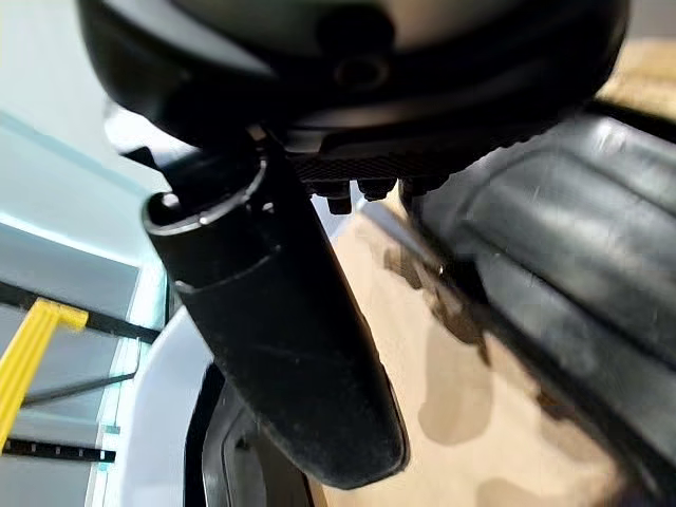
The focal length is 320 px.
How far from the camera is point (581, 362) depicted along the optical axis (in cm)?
13.2

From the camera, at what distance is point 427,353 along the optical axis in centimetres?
17.2

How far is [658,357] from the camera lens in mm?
118

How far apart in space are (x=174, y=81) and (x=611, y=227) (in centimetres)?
18.6

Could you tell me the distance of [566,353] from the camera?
0.448 ft

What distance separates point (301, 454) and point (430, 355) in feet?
0.386

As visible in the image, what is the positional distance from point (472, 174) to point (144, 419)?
365mm

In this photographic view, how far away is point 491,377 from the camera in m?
0.147

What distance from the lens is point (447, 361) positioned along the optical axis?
0.537 ft

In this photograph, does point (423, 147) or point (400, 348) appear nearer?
point (423, 147)

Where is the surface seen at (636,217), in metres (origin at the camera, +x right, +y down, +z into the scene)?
(0.139, -0.022, 0.144)

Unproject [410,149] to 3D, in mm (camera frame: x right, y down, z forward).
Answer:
(14, -22, 61)

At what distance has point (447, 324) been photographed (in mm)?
174

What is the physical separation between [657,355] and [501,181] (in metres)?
0.120

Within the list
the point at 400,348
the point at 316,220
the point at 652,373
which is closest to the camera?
the point at 316,220

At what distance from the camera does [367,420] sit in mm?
66

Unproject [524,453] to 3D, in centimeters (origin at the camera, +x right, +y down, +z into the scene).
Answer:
(7.5, 7.5, 12.5)

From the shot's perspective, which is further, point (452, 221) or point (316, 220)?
point (452, 221)

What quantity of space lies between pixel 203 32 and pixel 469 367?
0.536 ft

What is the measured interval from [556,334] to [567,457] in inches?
1.97

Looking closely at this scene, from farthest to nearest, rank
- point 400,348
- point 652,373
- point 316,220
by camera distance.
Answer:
point 400,348, point 652,373, point 316,220

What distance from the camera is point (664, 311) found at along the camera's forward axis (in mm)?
123

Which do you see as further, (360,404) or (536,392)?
(536,392)
